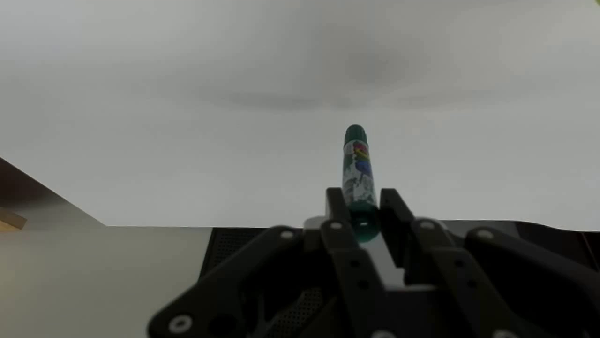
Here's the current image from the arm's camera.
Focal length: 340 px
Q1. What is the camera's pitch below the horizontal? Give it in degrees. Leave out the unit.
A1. 34

